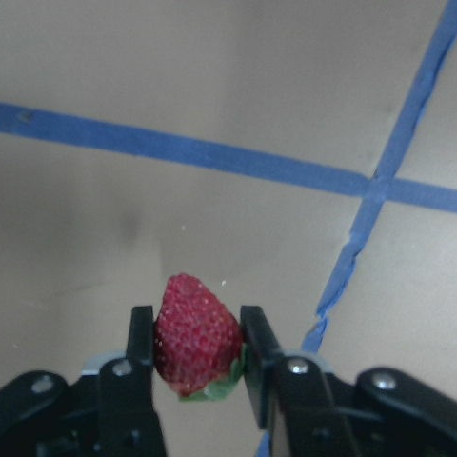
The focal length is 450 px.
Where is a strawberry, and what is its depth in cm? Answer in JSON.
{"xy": [196, 336], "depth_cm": 13.9}
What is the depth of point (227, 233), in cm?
18.0
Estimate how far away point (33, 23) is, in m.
0.138
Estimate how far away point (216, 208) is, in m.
0.174
